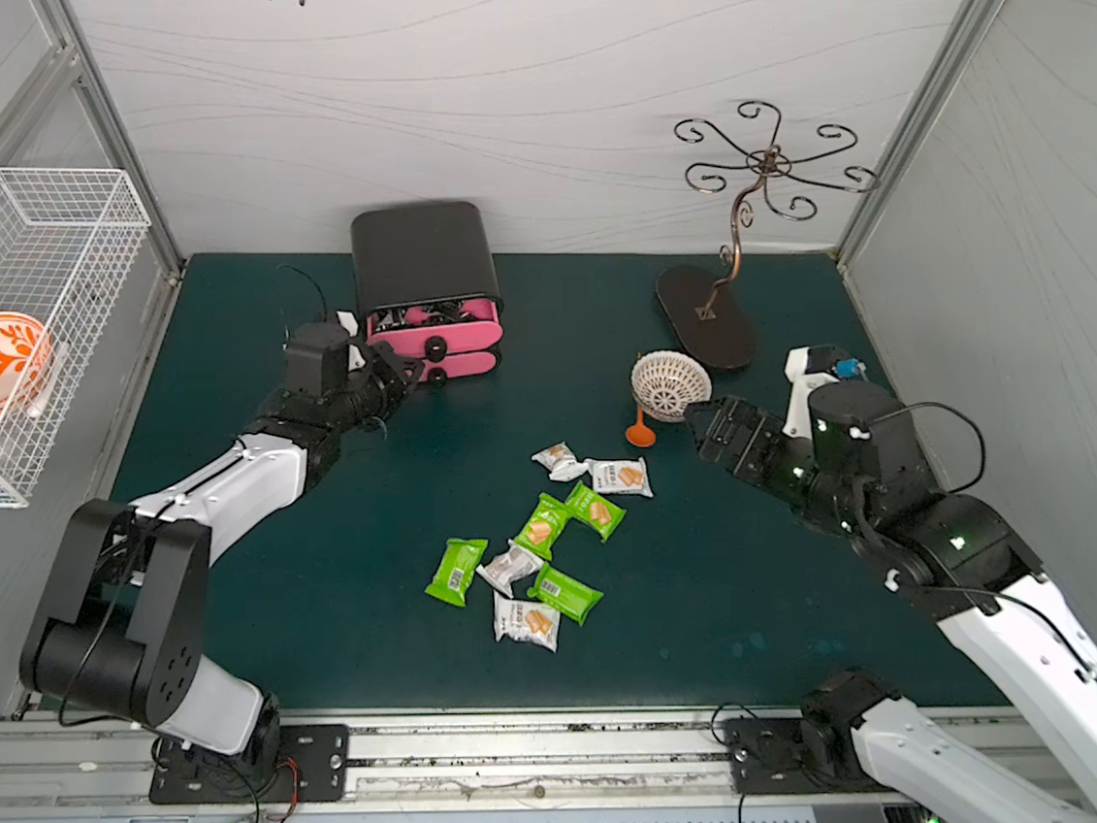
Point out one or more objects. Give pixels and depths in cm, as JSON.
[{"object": "orange patterned bowl", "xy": [15, 350], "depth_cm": 68.8}, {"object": "black metal jewelry stand", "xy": [720, 339], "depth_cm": 111.0}, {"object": "green cookie packet", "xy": [540, 533], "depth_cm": 90.7}]
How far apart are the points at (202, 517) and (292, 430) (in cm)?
18.6
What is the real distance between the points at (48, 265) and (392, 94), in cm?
51.1
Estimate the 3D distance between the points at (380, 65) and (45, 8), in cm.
42.5
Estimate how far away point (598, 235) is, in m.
1.236
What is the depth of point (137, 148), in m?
1.104
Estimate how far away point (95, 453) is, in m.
1.046
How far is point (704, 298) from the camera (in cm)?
112.3
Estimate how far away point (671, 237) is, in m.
1.229
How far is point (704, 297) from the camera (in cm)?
112.3
